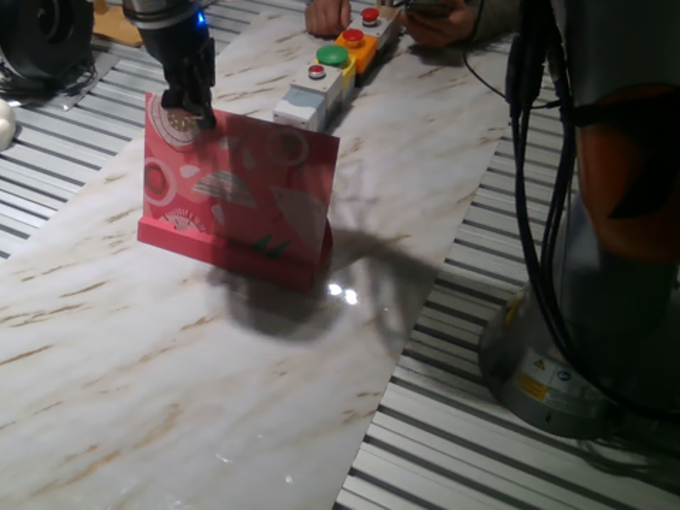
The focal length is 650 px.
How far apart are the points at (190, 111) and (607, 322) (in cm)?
50.7
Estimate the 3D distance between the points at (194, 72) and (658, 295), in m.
0.548
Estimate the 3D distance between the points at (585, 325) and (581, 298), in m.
0.028
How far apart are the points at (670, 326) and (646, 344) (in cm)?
3.0
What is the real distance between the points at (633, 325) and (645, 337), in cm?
2.1
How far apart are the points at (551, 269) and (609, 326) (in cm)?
8.0
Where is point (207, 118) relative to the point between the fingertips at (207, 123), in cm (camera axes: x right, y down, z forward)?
0.3, -0.2, -2.3
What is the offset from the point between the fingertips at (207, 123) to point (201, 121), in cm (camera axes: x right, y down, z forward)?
-0.4, 0.2, -2.7
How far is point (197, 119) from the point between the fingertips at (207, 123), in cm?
2.9
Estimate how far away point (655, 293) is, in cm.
65.2
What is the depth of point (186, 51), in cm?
71.5
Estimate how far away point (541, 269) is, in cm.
70.6
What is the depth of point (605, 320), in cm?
65.9
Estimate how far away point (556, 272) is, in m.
0.689
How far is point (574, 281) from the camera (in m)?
0.675
